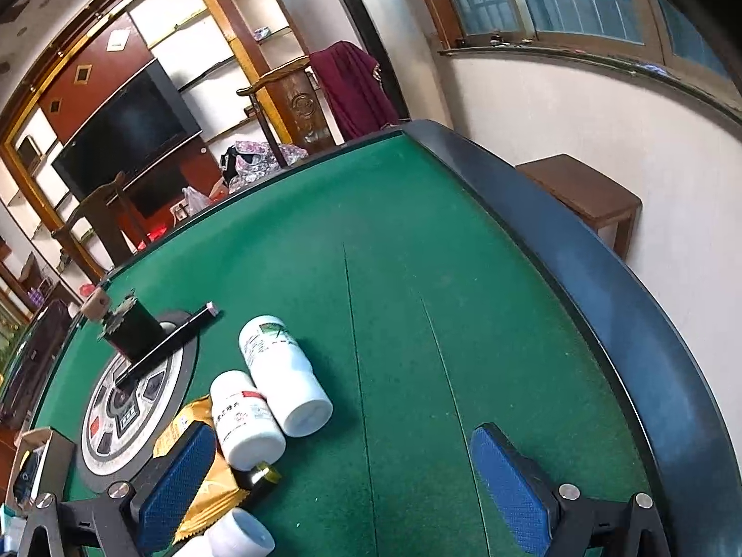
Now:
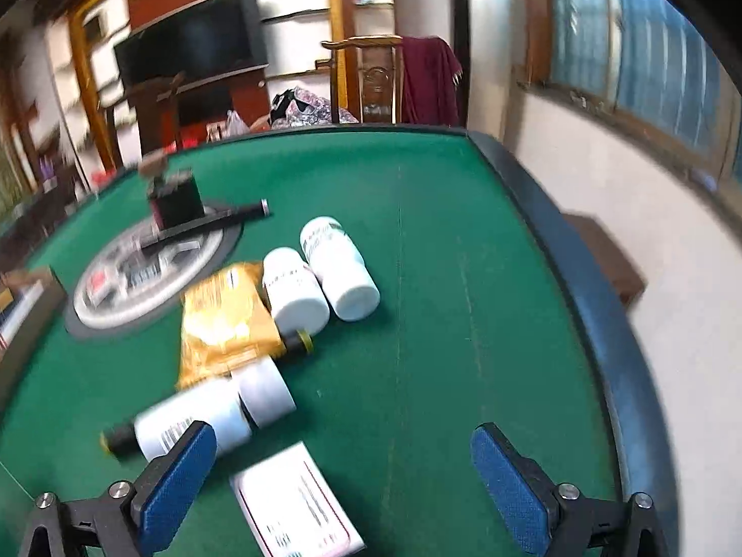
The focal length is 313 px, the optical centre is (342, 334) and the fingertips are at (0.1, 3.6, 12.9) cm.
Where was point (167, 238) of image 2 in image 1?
[134, 372]
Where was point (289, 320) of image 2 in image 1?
[243, 461]
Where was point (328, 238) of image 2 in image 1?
[259, 349]
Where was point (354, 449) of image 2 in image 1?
out of view
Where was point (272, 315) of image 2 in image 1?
[226, 460]
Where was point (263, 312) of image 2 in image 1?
[217, 459]
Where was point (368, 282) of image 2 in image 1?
[314, 393]
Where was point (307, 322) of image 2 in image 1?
[263, 454]
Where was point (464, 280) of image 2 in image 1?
[431, 329]
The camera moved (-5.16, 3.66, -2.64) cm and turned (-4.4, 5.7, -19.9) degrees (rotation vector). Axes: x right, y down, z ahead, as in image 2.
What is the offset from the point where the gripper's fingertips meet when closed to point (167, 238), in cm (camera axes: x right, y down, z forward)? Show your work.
Same point in image 1: (134, 372)
Lens distortion: too large to triangulate
Estimated depth ≈ 26.5 cm
Right of the camera ≈ -17.4 cm
Down from the camera ≈ -9.5 cm
Offset = (right, down, depth) − fingertips = (-17.4, -9.5, 26.5) − (0.1, 3.6, 12.9) = (-17.5, -13.1, 13.6) cm
Is that point where the fingertips would close? no
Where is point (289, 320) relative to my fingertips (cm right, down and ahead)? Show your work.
Same point in image 1: (243, 461)
Lens distortion: too large to triangulate
Estimated depth ≈ 16.5 cm
Right of the camera = (x − centre x) × depth / focal length = (289 − 342) × 16.5 / 313 = -2.8 cm
Down from the camera = (y − centre y) × depth / focal length = (320 − 334) × 16.5 / 313 = -0.7 cm
Offset = (right, down, depth) − fingertips = (-2.8, -0.7, 16.5) − (0.1, 3.6, 12.9) = (-2.9, -4.3, 3.6) cm
Is that point where the fingertips would close? no
